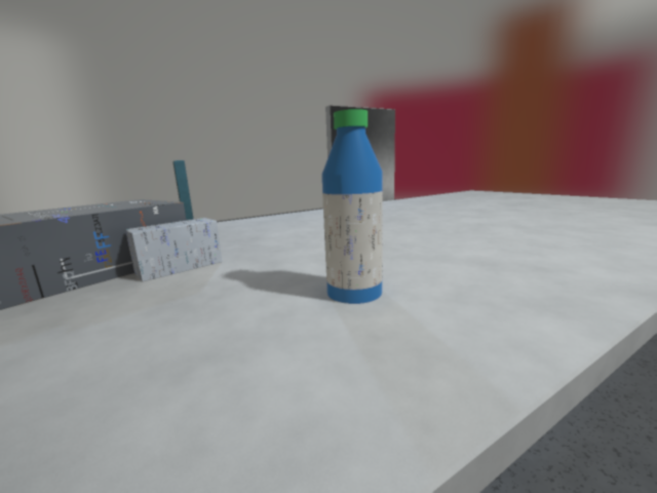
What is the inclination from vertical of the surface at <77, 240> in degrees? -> roughly 0°
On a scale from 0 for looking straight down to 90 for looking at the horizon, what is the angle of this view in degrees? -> roughly 75°
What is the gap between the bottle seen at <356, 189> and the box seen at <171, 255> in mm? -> roughly 190 millimetres
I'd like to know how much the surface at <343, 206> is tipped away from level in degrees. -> roughly 90°
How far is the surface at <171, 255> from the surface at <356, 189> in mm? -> roughly 266 millimetres
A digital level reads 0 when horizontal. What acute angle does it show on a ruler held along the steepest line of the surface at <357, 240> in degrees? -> roughly 90°
